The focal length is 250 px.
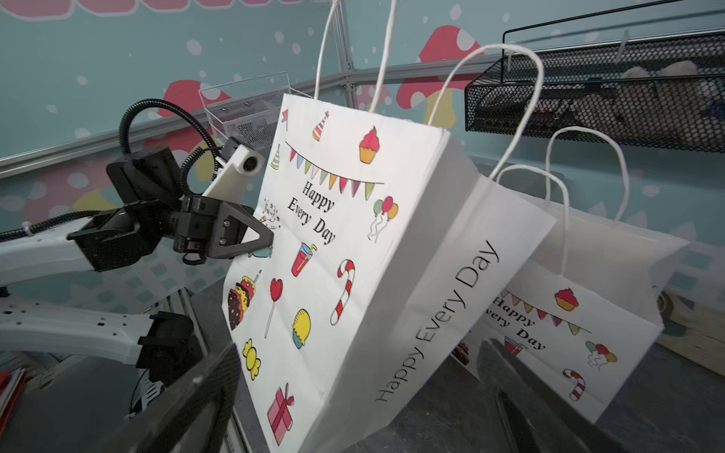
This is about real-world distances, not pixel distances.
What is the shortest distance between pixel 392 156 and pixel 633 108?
0.392 m

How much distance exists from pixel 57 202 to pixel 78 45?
12.03 inches

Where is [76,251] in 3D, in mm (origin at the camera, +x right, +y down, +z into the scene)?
(-376, 41, 338)

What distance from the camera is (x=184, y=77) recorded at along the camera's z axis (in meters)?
0.622

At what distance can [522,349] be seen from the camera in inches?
14.28

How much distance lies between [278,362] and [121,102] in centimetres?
66.5

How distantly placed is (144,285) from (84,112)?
0.416 meters

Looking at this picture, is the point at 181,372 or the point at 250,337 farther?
the point at 181,372

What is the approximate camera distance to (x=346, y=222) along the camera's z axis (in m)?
0.199

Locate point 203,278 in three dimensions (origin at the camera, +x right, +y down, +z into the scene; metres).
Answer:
(-0.481, 0.171, 0.792)

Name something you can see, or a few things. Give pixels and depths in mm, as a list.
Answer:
- bag [333, 255]: 207 mm

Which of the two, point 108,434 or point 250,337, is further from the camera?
point 108,434

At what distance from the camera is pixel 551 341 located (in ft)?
1.060

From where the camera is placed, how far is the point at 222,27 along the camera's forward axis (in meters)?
0.645

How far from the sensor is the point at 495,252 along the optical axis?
187 mm

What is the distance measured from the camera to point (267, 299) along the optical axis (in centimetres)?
27.9

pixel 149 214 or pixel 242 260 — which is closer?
pixel 242 260

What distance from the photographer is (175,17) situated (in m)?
0.580
